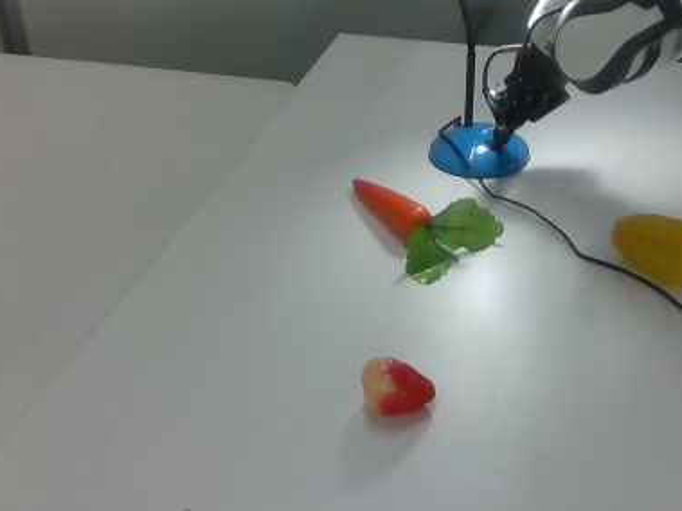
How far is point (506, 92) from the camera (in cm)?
137.9
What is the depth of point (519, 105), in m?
1.40
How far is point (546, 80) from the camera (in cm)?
133.8
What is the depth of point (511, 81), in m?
1.37
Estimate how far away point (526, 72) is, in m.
1.34
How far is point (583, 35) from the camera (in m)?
1.14
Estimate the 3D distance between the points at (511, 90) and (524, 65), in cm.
4.0
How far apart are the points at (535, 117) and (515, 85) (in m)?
0.09
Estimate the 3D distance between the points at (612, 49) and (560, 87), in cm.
22.6
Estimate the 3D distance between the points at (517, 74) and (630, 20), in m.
0.26
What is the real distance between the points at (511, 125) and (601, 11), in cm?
31.5
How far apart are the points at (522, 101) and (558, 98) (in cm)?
6.7
